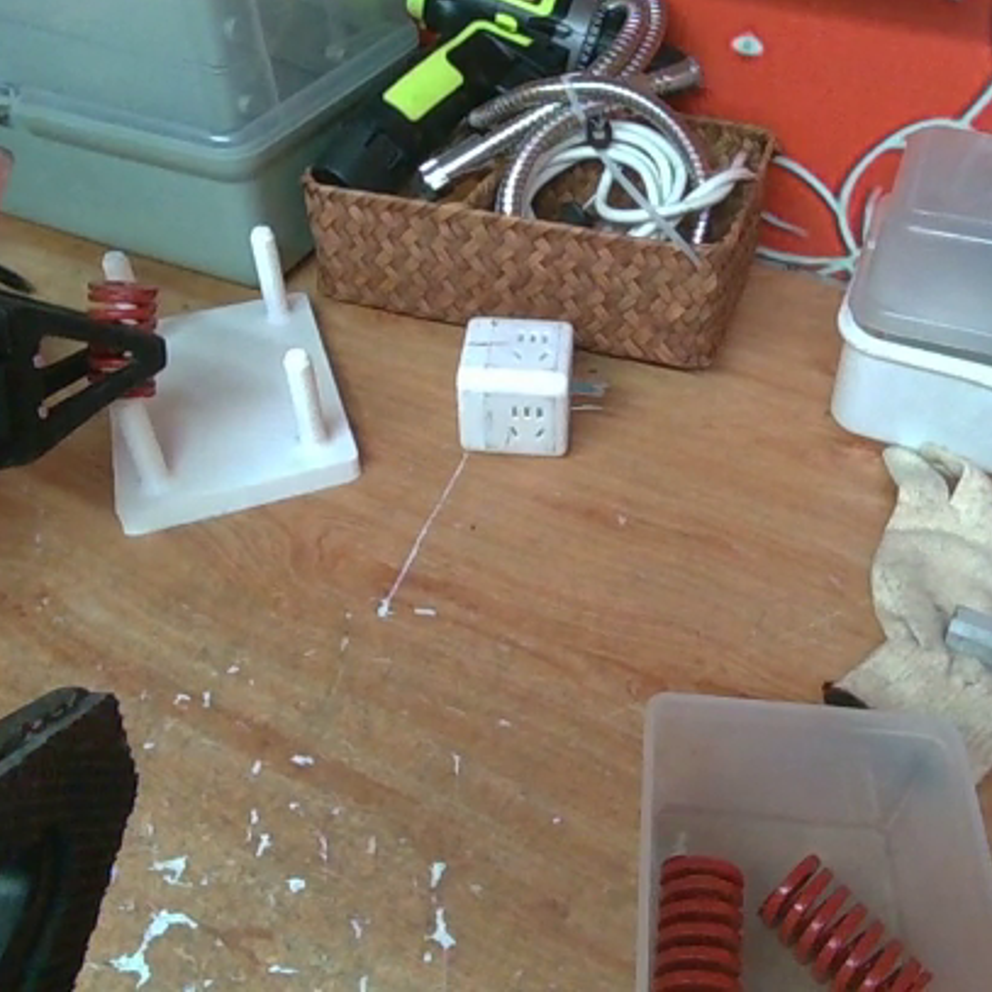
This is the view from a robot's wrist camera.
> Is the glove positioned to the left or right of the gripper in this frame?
right
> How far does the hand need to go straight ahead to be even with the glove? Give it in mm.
about 314 mm
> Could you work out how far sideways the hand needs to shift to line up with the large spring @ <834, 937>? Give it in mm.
86 mm to the right
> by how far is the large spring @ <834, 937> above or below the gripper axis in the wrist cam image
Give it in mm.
225 mm down
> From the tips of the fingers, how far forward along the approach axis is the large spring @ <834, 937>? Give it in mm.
about 128 mm
